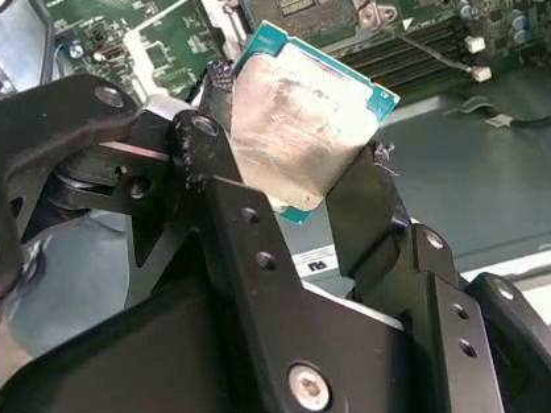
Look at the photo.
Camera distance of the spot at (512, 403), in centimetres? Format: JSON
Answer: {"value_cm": 10.3}
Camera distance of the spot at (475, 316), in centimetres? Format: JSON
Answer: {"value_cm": 9.8}
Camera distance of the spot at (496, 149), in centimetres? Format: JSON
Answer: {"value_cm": 28.2}
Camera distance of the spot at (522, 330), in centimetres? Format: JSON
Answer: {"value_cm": 10.6}
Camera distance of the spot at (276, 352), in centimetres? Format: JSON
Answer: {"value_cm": 6.6}
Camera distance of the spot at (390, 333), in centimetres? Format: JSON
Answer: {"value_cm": 9.2}
